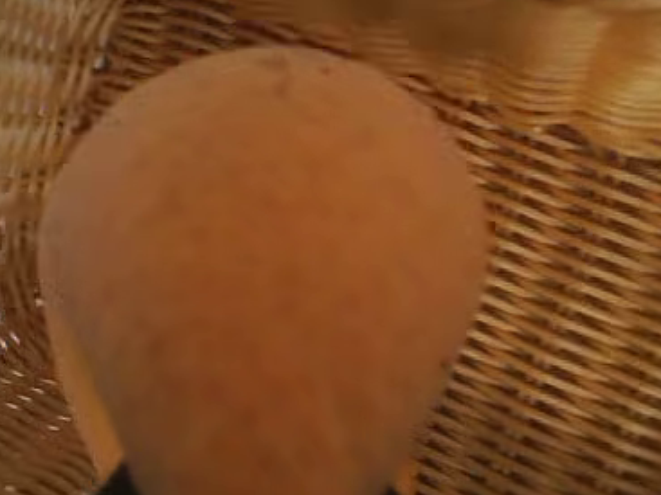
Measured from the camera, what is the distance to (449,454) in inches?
10.29

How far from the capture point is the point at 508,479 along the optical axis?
0.843 feet

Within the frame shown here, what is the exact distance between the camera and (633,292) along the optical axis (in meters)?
0.250

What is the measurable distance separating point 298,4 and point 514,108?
0.209 feet

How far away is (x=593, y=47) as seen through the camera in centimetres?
20.2

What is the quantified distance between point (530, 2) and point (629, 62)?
1.13 inches

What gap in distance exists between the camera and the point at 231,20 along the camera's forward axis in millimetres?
274

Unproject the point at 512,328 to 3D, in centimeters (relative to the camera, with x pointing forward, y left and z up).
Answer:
(25.7, -4.8, -2.2)

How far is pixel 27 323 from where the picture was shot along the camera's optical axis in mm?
293

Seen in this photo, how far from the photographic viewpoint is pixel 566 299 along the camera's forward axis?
25.3 cm

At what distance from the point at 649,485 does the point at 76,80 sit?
0.752 ft

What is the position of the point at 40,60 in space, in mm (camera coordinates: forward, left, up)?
(271, 88, 57)

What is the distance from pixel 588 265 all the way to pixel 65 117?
160mm

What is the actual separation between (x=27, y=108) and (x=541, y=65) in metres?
0.151

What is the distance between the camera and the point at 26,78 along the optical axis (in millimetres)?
270

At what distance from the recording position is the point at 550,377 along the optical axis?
0.831 ft

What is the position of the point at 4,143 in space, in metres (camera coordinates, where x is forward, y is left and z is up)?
(0.272, 0.099, 0.032)

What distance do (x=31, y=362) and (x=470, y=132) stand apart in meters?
0.151
